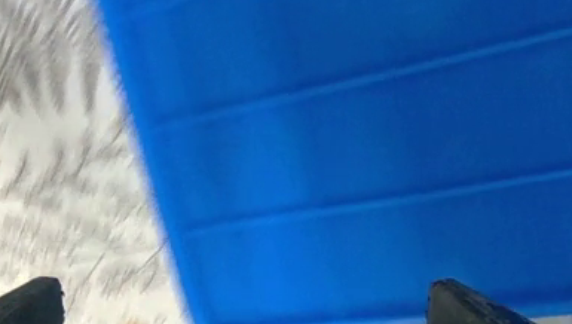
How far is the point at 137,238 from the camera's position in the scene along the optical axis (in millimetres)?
340

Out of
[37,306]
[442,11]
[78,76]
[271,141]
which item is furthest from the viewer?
[78,76]

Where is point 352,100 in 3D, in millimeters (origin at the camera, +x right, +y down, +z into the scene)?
(21, -19, 207)

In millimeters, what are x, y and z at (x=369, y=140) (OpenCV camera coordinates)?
(26, -7, 208)

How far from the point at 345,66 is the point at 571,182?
75 millimetres

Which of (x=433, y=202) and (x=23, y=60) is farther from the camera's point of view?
(x=23, y=60)

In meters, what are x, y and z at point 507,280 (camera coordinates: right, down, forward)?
(0.070, 0.038, 0.207)

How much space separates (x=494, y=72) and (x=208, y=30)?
91 millimetres

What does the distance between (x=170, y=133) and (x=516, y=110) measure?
0.375ft

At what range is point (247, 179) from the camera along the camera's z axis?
0.22 meters

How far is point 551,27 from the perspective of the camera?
0.19 metres

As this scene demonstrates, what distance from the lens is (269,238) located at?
0.23 m

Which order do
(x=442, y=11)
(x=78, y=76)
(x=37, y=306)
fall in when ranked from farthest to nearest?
(x=78, y=76), (x=442, y=11), (x=37, y=306)

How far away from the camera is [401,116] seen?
0.20 metres

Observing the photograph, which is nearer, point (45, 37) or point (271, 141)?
point (271, 141)

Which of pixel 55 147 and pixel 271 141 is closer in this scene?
pixel 271 141

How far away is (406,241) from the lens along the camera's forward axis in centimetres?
21.2

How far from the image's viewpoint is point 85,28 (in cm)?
31.9

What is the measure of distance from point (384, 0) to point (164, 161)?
9.4 cm

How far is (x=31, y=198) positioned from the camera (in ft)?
1.16

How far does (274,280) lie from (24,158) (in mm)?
191

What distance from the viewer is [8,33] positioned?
1.094ft

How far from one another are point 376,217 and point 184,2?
9.5 centimetres
